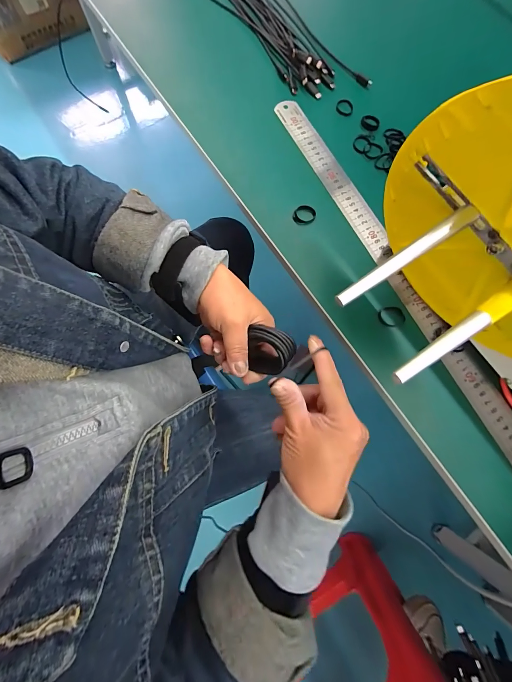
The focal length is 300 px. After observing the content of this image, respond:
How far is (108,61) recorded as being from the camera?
1.29m

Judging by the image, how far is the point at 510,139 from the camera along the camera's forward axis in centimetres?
15.1

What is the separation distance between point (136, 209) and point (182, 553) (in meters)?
0.28

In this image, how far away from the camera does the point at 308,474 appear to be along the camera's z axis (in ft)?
0.80

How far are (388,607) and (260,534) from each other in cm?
78.5

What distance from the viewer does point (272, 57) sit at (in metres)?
0.40

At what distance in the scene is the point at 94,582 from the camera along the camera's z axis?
5.95 inches

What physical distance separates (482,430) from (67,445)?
1.286ft

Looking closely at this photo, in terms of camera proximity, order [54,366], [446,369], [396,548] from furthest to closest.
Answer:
1. [396,548]
2. [446,369]
3. [54,366]

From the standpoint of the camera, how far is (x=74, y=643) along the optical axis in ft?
0.48

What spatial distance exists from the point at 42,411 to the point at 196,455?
0.13m

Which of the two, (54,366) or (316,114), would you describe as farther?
(316,114)

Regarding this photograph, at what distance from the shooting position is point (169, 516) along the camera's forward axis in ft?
0.75

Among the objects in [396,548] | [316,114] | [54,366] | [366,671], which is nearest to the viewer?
[54,366]

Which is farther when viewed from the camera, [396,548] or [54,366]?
[396,548]

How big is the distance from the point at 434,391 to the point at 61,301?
38.2cm

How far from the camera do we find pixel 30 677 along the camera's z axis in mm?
132

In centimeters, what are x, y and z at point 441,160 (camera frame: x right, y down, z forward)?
(12.9, -12.8, 19.0)

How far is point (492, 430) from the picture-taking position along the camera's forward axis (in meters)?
0.35

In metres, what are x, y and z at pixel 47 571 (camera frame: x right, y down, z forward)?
(-0.085, 0.089, 0.140)

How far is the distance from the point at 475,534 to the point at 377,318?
3.132 feet

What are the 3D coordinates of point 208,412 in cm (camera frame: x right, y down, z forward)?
(-4.8, 6.4, 32.5)

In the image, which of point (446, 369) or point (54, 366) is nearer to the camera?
point (54, 366)
